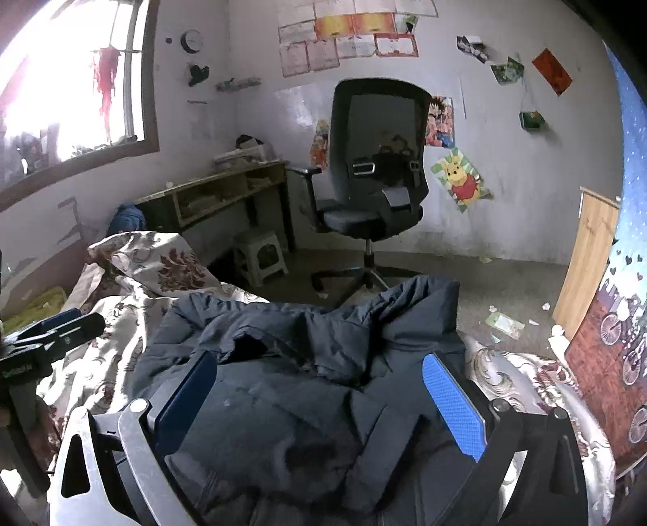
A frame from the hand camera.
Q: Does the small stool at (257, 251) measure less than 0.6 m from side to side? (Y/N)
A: Y
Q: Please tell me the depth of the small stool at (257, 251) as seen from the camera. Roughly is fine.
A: roughly 144 cm
